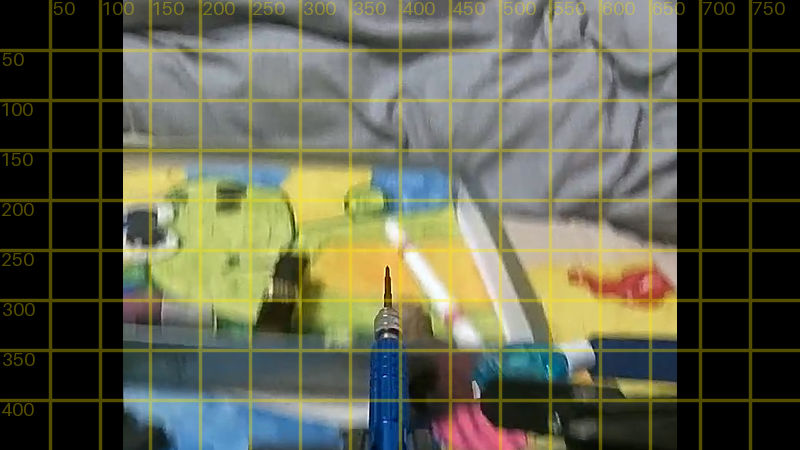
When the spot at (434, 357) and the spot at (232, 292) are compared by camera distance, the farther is the spot at (232, 292).
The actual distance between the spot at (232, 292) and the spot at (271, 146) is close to 17.9 cm.
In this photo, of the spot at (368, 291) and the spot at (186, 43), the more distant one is the spot at (186, 43).
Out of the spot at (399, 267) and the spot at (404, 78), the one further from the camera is the spot at (404, 78).
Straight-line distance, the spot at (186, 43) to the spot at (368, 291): 33.3 cm.
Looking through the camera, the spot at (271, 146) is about 49.0 cm away.
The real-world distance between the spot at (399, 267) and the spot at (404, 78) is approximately 20.4 cm.
